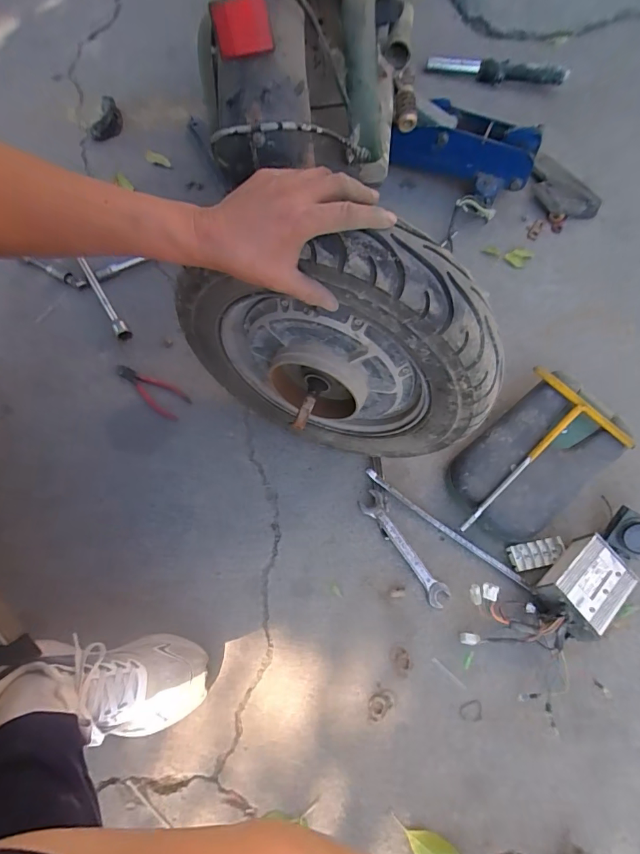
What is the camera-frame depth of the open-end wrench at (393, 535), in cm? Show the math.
Edge pixels: (368, 491), (448, 601)
Physical size parallel to the image plane: about 20.3 cm
Size in the image = sqrt((448 - 368)^2 + (601 - 491)^2) = 136 px
Focal length: about 430 px
Depth = focal length * physical size / size in the image = 430 * 20.3 / 136 = 64.2 cm
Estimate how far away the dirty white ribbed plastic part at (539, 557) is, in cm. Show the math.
Edge pixels: (509, 560), (565, 548)
Physical size parallel to the image plane: about 8.6 cm
Size in the image = sqrt((565 - 509)^2 + (560 - 548)^2) = 57 px
Depth = focal length * physical size / size in the image = 430 * 8.6 / 57 = 64.9 cm
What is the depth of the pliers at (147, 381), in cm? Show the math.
Edge pixels: (117, 374), (175, 415)
Physical size parallel to the image plane: about 12.3 cm
Size in the image = sqrt((175 - 117)^2 + (415 - 374)^2) = 71 px
Depth = focal length * physical size / size in the image = 430 * 12.3 / 71 = 74.5 cm
